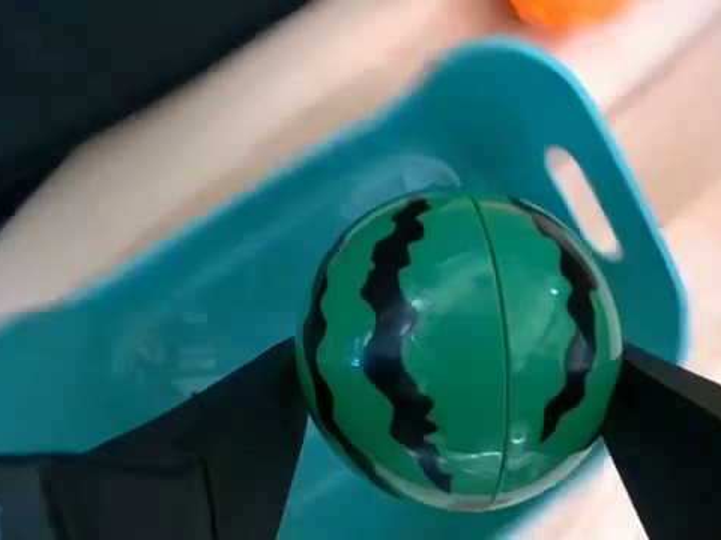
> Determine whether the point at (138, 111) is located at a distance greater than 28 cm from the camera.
Nope
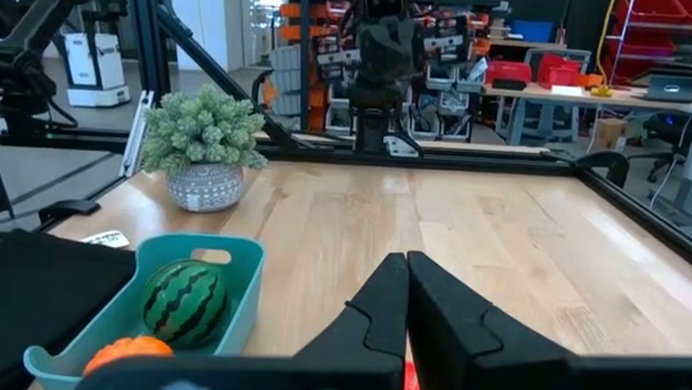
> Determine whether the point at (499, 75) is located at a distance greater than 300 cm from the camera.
Nope
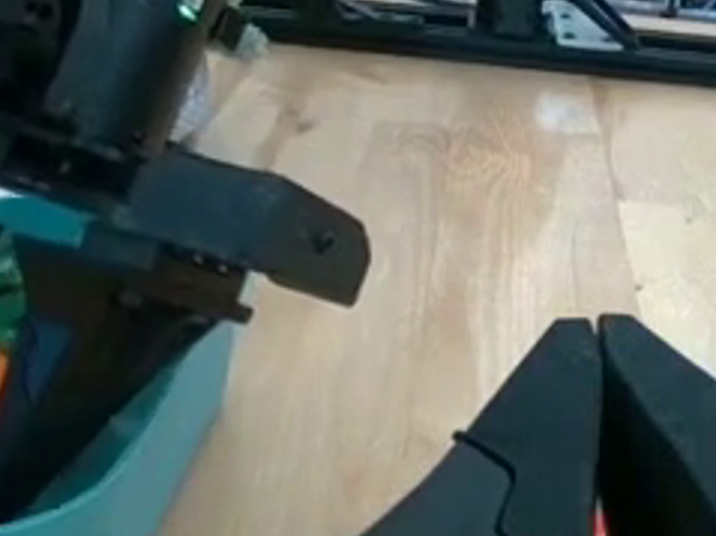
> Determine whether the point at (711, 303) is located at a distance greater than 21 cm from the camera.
Yep
